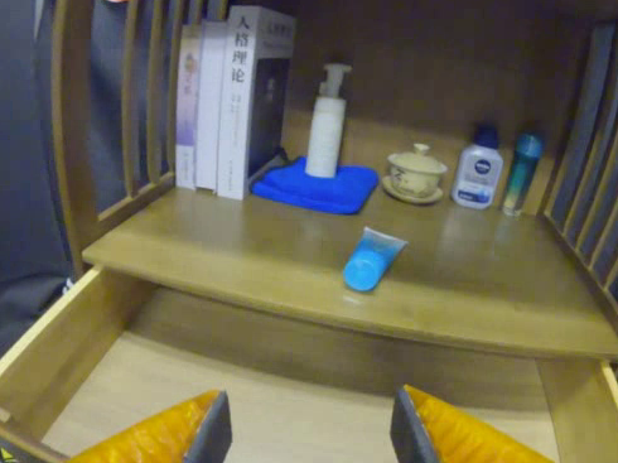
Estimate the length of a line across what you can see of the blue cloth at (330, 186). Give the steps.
True size ≈ 14.2 cm
Edges: (260, 178), (371, 192)
Apparent size = √((371 - 260)² + (192 - 178)²) = 112 px
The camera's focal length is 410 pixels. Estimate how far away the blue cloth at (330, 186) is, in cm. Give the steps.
Depth = focal length × true size / apparent size = 410 × 14.2 / 112 = 52.0 cm
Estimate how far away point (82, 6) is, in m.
0.24
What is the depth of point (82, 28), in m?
0.25
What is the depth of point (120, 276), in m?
0.38
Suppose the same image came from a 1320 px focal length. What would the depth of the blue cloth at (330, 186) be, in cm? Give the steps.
Depth = focal length × true size / apparent size = 1320 × 14.2 / 112 = 167.4 cm
